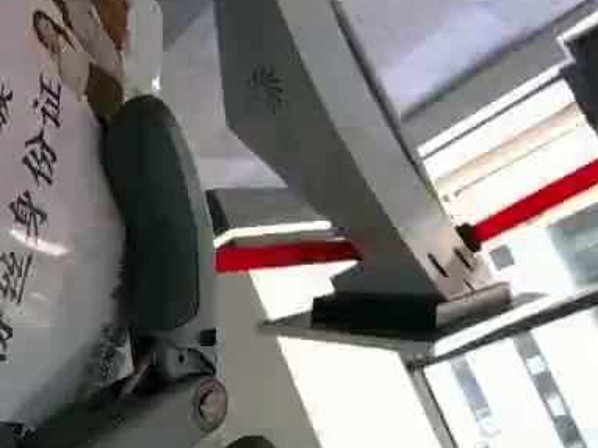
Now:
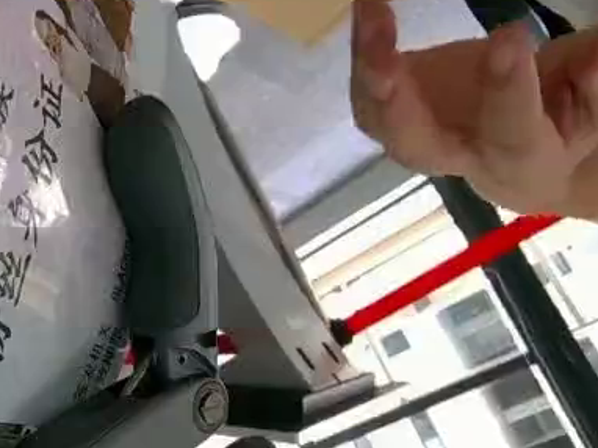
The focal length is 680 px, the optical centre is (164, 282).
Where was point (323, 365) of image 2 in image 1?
[455, 272]
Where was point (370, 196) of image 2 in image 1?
[486, 96]
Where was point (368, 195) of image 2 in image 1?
[484, 94]
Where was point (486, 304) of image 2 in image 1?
out of view
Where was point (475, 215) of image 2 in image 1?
out of view
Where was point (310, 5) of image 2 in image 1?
out of view
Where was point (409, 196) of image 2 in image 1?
[530, 96]
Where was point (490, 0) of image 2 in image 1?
out of view
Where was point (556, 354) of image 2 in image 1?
out of view
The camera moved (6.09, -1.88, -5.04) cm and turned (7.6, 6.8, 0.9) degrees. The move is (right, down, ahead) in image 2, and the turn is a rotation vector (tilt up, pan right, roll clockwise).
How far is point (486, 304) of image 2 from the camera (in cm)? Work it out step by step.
In image 1: out of view, so can't triangulate
Depth ≈ 358.0 cm
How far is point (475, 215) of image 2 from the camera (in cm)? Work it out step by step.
In image 1: out of view, so can't triangulate
Depth ≈ 352.4 cm
